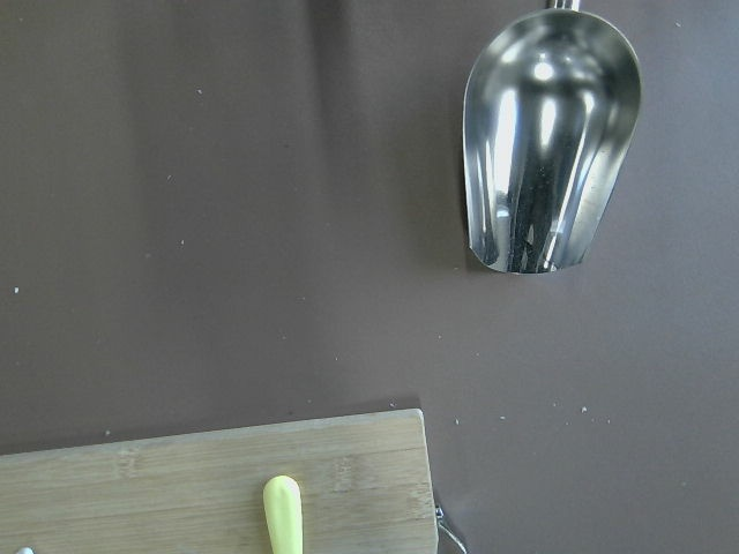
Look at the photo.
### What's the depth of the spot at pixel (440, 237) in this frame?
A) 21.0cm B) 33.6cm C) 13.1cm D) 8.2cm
B

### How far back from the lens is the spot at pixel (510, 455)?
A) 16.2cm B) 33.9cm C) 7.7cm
B

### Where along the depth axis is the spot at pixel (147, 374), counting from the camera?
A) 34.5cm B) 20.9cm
A

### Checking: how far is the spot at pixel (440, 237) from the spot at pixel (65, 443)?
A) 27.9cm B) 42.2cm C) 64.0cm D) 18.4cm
A

